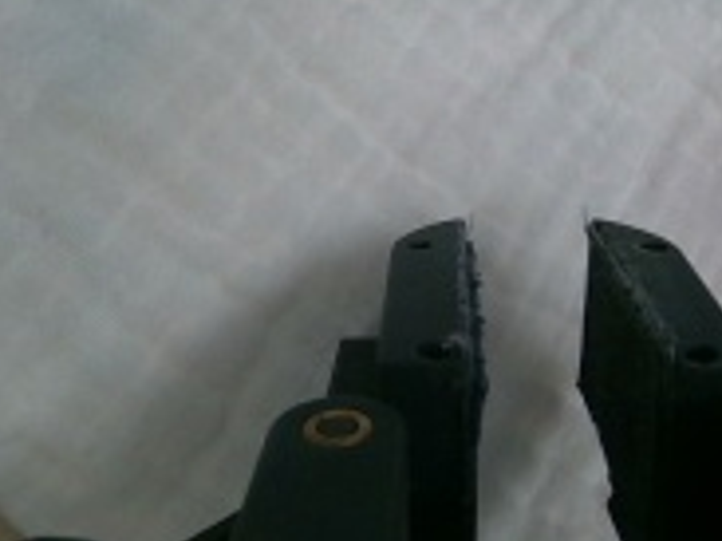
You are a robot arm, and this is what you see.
> Tell me the distance between the camera and the spot at pixel (x=633, y=392). Use millimeters. Digits only.
79
> If I'm looking through this camera, how far away is the spot at pixel (x=325, y=475)? Use millimeters. Digits only.
63
> Which is closer to the camera if you compare the spot at pixel (x=226, y=128) and the spot at pixel (x=617, y=57)?
spot at pixel (x=226, y=128)
> I want to know how far the spot at pixel (x=25, y=148) is from the camera. Use millimeters. Digits only.
105
> How far off is the spot at pixel (x=372, y=238) from the cloth at (x=108, y=21)? Use millimeters. Digits only.
43
> how far apart the spot at pixel (x=617, y=57) and the spot at pixel (x=325, y=475)
Use millimeters. Digits only.
99
> If I'm looking through this camera, how far away is the cloth at (x=108, y=21)? Use millimeters. Digits only.
112
